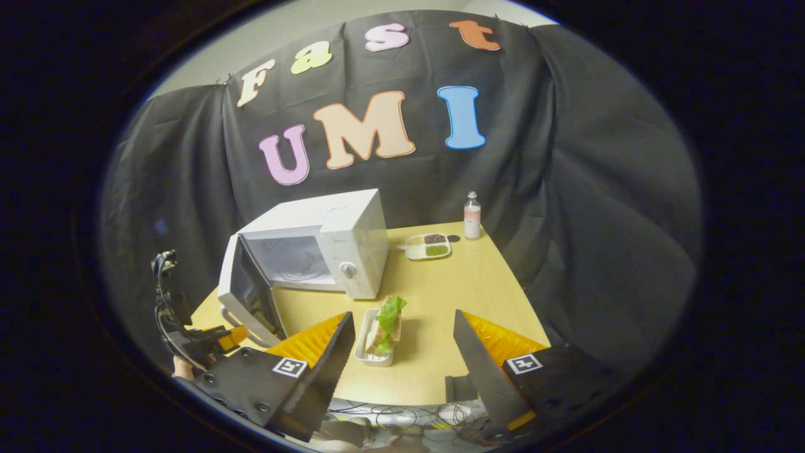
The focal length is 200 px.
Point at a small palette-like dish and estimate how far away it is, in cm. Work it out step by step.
Pixel: (426, 246)
Opposite edges: (403, 249), (449, 244)
Span in pixels = sqrt((449 - 403)^2 + (249 - 244)^2) = 46 px
Actual span: about 16.9 cm
Depth = focal length * actual span / span in pixels = 200 * 16.9 / 46 = 73.5 cm
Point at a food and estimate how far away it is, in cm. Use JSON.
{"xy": [387, 324], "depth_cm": 30.7}
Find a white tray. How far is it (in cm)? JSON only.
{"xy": [367, 360], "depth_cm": 29.7}
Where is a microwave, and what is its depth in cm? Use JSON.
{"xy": [311, 246], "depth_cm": 71.5}
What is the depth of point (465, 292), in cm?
48.0
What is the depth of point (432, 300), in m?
0.479
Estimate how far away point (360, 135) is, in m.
0.693
